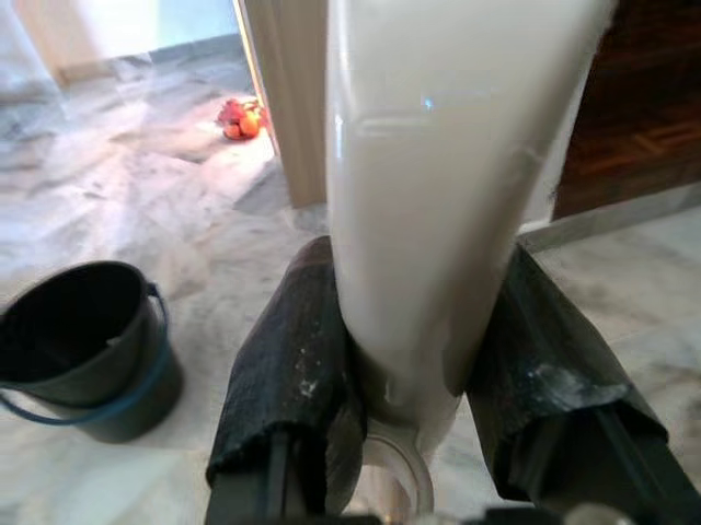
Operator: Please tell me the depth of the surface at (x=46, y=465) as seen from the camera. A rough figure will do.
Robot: 895 mm
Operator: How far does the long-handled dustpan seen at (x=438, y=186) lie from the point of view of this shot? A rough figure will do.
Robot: 70 mm
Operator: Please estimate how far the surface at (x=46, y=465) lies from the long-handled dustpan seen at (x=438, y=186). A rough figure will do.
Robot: 1118 mm
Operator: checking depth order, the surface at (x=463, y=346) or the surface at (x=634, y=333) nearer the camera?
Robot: The surface at (x=463, y=346)
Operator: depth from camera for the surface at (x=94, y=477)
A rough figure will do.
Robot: 867 mm
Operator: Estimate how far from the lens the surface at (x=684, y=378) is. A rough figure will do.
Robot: 862 mm
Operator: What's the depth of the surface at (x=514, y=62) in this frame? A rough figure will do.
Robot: 62 mm
